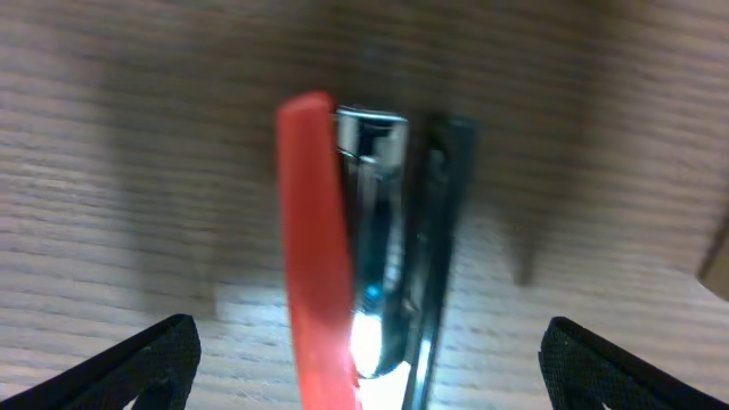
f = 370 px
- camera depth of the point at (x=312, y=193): 0.071 m
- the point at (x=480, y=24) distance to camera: 0.083 m
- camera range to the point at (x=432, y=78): 0.087 m
